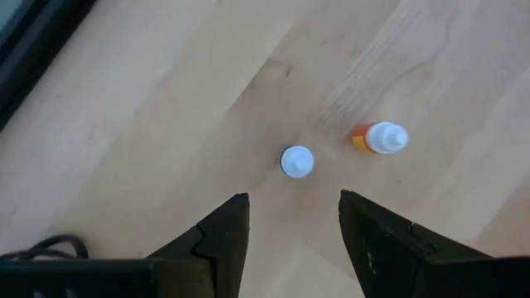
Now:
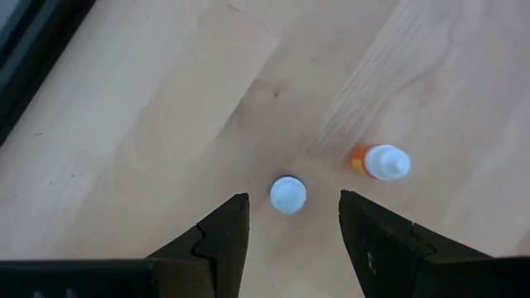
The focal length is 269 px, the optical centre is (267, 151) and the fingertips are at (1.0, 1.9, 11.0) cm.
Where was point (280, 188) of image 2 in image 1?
[291, 154]
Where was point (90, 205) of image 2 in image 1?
[104, 167]
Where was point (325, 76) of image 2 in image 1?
[333, 59]
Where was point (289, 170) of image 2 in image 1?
[297, 142]
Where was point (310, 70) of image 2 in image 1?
[320, 53]
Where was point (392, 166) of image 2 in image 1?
[392, 139]
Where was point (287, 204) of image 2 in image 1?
[297, 168]
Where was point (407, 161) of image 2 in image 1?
[404, 136]
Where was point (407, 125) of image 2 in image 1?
[405, 108]
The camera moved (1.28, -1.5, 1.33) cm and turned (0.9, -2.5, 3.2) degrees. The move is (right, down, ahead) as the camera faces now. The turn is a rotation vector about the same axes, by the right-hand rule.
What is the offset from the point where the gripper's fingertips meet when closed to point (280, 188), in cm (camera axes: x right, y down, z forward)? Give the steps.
In image 1: (291, 154)
Lens distortion: small
Corrected for the turn = (291, 154) rotated by (-0.9, 2.5, -3.2) degrees = (303, 157)
Shift in y = 157 - 188 = -31 px
Pixels from centre = 157 - 151 = 6 px
Depth = (focal length · move down - pixels from centre · move ahead) / shift = (269 · (-1.5) - 6 · 1.33) / (-31) = (-403.5 - 7.98) / (-31) = -411.48 / (-31) = 13.3 cm
Right of the camera = (x - centre x) · depth / focal length = (280 - 267) · 13.3 / 269 = 0.6 cm
Down from the camera = (y - centre y) · depth / focal length = (188 - 151) · 13.3 / 269 = 1.8 cm
From the fingertips = (right, down, depth) - fingertips = (0.6, 1.8, 13.3) - (1.0, 1.9, 11.0) = (-0.4, -0.1, 2.3) cm
Would closing now pinch that exact spot? no
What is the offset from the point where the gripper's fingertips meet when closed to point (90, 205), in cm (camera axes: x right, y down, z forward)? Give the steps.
In image 1: (104, 167)
Lens distortion: small
Corrected for the turn = (104, 167) rotated by (-0.9, 2.5, -3.2) degrees = (121, 179)
Shift in x = 121 - 90 = 31 px
Pixels from centre = 121 - 267 = -146 px
Depth = (focal length · move right - pixels from centre · move ahead) / shift = (269 · 1.28 - (-146) · 1.33) / 31 = (344.32 - (-194.18)) / 31 = 538.5 / 31 = 17.4 cm
Right of the camera ≈ -11.6 cm
Down from the camera ≈ 3.5 cm
From the fingertips = (right, down, depth) - fingertips = (-11.6, 3.5, 17.4) - (1.0, 1.9, 11.0) = (-12.6, 1.6, 6.4) cm
Would closing now pinch that exact spot? no
